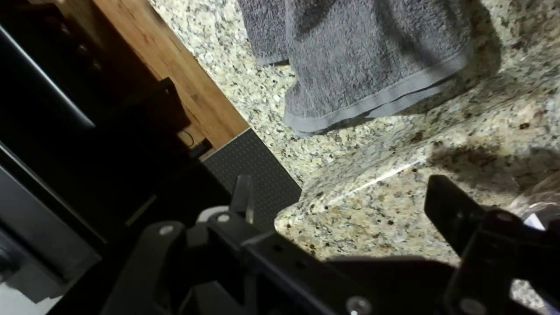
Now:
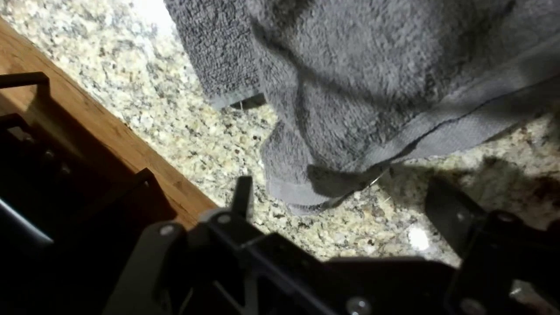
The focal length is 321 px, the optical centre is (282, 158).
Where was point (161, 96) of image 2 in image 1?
[220, 44]
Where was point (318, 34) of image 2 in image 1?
[320, 39]
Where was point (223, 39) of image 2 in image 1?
[268, 25]
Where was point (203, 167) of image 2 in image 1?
[239, 93]
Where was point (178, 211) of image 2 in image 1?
[192, 120]
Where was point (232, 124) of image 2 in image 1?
[261, 70]
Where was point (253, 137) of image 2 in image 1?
[273, 81]
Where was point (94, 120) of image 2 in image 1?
[126, 24]
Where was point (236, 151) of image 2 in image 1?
[261, 87]
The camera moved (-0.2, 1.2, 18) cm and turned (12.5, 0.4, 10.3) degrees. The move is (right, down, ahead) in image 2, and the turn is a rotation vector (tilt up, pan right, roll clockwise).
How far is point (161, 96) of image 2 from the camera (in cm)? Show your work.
Same point in image 1: (220, 44)
Lens distortion: small
Without the rotation = (220, 44) rotated by (-12.5, -0.4, -10.3) degrees = (208, 130)
Shift in x = 208 - 161 = 47 px
Pixels from centre = 208 - 282 = -74 px
Depth = (focal length * move right - pixels from centre * move ahead) / shift = (321 * (-0.2) - (-74) * 18) / 47 = (-64.2 - (-1332)) / 47 = 1267.8 / 47 = 27.0 cm
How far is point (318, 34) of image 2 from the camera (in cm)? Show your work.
Same point in image 1: (320, 39)
Lens distortion: small
Without the rotation = (320, 39) rotated by (-12.5, -0.4, -10.3) degrees = (301, 109)
Shift in y = 109 - 34 = 75 px
Pixels from centre = 109 - 158 = -49 px
Depth = (focal length * move down - pixels from centre * move ahead) / shift = (321 * 1.2 - (-49) * 18) / 75 = (385.2 - (-882)) / 75 = 1267.2 / 75 = 16.9 cm
